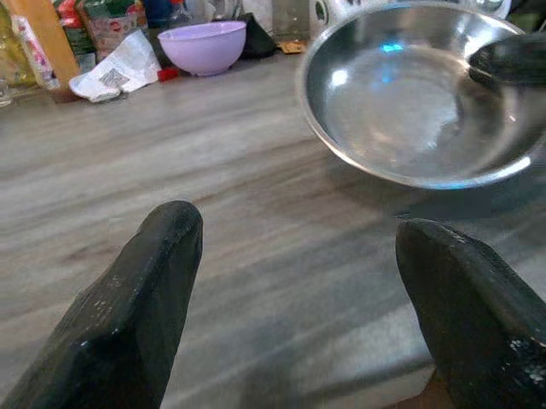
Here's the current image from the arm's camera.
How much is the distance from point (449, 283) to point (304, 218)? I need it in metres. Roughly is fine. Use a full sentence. Measured in 3D, the distance from point (449, 283) to point (304, 218) is 0.13 m.
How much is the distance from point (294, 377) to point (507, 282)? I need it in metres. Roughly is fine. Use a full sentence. Measured in 3D, the distance from point (294, 377) to point (507, 282) is 0.09 m.
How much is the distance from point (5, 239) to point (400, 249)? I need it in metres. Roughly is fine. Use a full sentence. Measured in 3D, the distance from point (5, 239) to point (400, 249) is 0.23 m.
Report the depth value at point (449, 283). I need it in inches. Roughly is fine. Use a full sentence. Seen from the camera, point (449, 283) lies at a depth of 3 in.
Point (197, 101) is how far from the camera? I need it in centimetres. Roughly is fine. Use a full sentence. From the viewpoint of this photo, point (197, 101) is 41 cm away.
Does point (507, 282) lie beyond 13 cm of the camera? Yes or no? no
